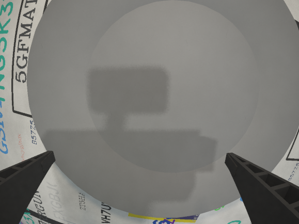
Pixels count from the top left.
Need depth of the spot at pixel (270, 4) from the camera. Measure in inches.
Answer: 3.7 in or so.
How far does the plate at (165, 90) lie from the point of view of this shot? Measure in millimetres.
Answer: Maybe 127 mm.
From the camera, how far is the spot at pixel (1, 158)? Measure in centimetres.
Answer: 16.2 cm from the camera.
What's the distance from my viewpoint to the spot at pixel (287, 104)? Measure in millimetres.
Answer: It's roughly 118 mm from the lens.
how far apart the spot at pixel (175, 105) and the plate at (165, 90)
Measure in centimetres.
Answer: Somewhere around 1.4 cm.
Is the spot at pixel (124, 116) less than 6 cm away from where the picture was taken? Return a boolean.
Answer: False
